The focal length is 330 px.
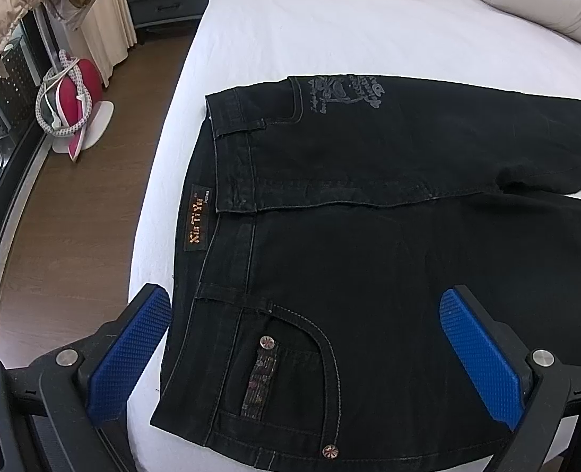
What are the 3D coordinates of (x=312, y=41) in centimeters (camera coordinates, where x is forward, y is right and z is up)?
(61.8, 4.3, 41.7)

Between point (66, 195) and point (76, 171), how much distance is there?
11.9 centimetres

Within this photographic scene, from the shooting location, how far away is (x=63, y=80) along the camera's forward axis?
979mm

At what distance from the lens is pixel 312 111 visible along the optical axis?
1.426 feet

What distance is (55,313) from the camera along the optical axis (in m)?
0.85

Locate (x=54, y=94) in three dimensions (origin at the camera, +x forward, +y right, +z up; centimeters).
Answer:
(99.5, -97.7, 53.5)

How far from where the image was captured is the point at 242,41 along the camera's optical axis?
61.8cm

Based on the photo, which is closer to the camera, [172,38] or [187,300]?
[187,300]

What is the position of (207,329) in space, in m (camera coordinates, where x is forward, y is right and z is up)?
(0.269, -0.071, -0.081)

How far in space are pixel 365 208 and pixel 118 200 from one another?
0.98m

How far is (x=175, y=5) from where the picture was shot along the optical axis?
1343mm

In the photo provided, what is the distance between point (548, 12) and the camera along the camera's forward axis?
62.6 centimetres

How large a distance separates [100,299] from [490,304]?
0.99 m

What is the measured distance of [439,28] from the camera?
0.68m

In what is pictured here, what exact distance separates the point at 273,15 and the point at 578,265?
0.82 m

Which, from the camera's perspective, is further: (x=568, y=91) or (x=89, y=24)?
(x=89, y=24)

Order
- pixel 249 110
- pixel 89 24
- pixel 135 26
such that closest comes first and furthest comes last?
pixel 249 110
pixel 89 24
pixel 135 26

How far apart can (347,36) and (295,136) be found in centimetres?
39.9

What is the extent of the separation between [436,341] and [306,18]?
2.466ft

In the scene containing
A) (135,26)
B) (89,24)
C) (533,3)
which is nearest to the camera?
(533,3)

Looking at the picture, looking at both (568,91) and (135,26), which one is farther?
(135,26)

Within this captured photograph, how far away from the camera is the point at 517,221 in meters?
0.33

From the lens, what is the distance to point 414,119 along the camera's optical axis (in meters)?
0.43
